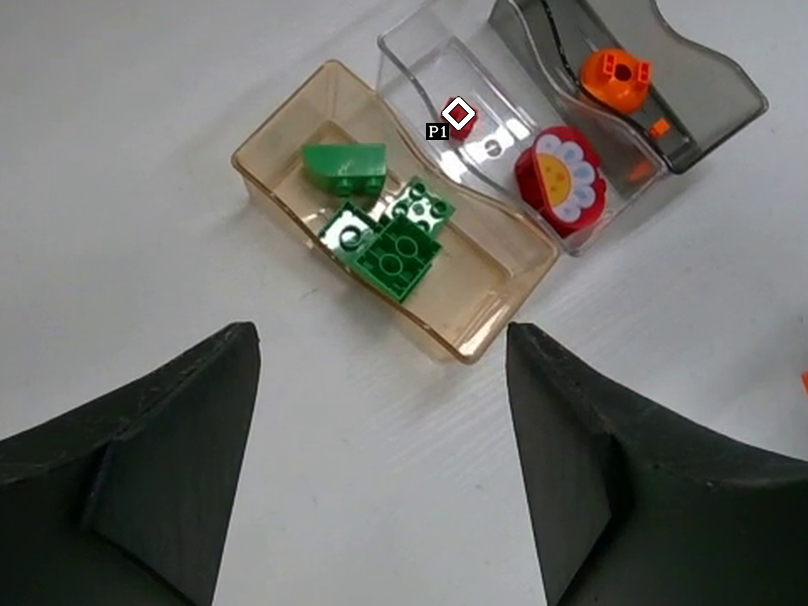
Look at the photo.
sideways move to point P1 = right: 4 cm
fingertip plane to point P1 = 25 cm
